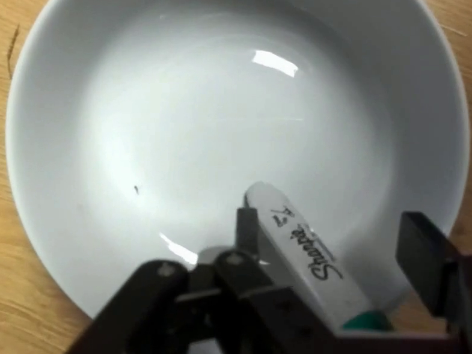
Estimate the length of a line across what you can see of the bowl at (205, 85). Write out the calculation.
Actual size ~ 18.7 cm
Opposite edges: (6, 147), (468, 147)
Size in pixels = 468 - 6 = 462 px
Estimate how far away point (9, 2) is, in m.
0.229
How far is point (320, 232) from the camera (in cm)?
23.3
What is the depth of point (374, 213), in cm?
22.3
